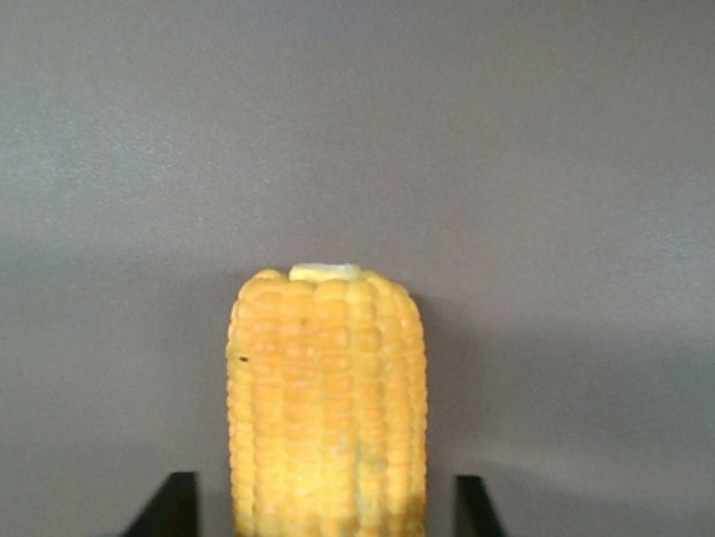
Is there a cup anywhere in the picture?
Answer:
No, there's no cup.
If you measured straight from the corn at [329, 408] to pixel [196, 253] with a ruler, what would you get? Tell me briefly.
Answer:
Roughly 73 millimetres.
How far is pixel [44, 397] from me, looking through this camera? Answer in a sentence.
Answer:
It's 179 millimetres away.
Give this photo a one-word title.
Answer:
Corn
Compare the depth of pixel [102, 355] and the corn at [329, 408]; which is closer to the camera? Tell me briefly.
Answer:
The corn at [329, 408].
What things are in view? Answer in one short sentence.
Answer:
A piece of yellow corn on a plain grey surface, with two dark gripper tips at the bottom edge.
